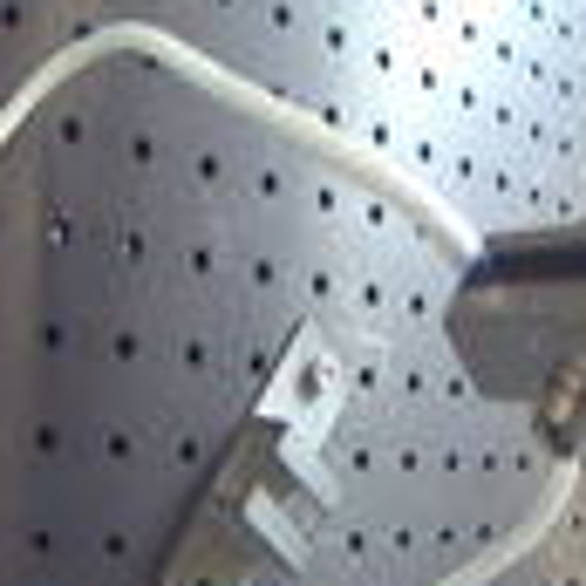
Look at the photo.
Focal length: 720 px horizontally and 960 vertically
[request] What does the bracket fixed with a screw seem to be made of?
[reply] It seems to be made of metal.
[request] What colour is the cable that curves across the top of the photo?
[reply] Off-white
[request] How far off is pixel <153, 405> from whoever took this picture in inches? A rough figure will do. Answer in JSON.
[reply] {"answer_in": 9}
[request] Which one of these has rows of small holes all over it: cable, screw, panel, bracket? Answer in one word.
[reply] Panel
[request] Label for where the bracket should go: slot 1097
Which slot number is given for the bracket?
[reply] Slot 1097
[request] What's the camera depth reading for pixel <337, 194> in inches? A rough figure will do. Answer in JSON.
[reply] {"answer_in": 11}
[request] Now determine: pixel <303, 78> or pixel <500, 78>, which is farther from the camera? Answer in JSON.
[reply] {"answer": "pixel <500, 78>"}
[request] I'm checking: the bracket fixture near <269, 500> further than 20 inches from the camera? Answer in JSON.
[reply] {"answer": false}
